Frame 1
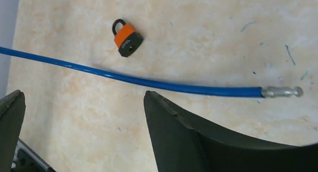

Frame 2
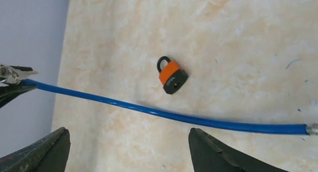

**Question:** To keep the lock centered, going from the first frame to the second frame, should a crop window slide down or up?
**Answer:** down

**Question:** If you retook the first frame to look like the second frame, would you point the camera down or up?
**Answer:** up

